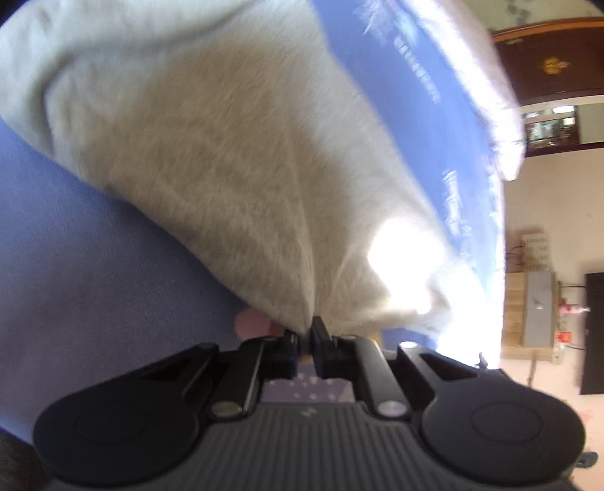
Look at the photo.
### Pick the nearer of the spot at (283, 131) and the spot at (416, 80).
spot at (283, 131)

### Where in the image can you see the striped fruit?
Not found.

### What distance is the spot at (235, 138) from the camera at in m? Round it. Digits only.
0.14

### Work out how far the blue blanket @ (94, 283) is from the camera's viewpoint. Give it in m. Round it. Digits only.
0.10

